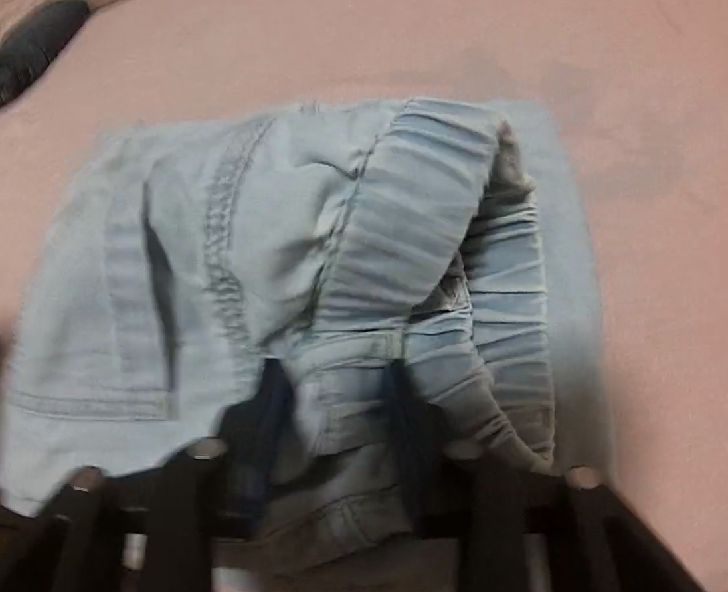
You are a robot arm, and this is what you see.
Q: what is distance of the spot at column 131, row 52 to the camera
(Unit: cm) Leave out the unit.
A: 31.0
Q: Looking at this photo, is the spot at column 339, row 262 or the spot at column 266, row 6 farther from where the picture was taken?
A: spot at column 266, row 6
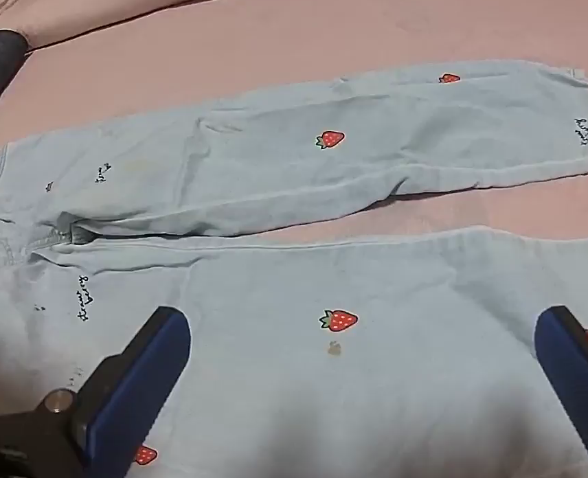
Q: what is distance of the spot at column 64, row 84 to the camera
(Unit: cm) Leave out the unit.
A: 49.5
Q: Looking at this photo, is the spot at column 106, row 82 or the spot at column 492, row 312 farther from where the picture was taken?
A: spot at column 106, row 82
